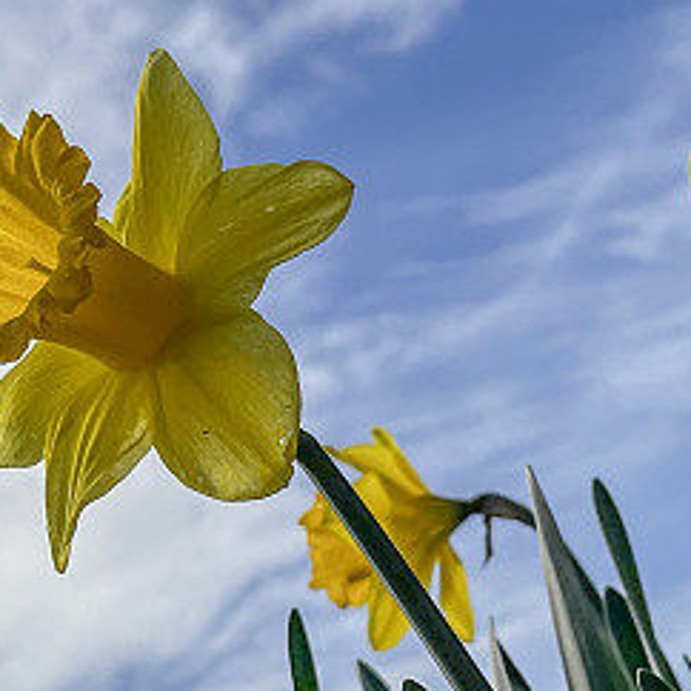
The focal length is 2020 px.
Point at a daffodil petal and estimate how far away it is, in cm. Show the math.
Pixel: (67, 432)
Endpoints: (55, 346), (61, 572)
Size in pixels = sqrt((61 - 55)^2 + (572 - 346)^2) = 226 px
Real size ≈ 4.4 cm
Depth = focal length * real size / size in pixels = 2020 * 4.4 / 226 = 39.3 cm
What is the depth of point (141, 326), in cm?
38.5
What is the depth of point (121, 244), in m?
0.389
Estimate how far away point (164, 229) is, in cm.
38.8
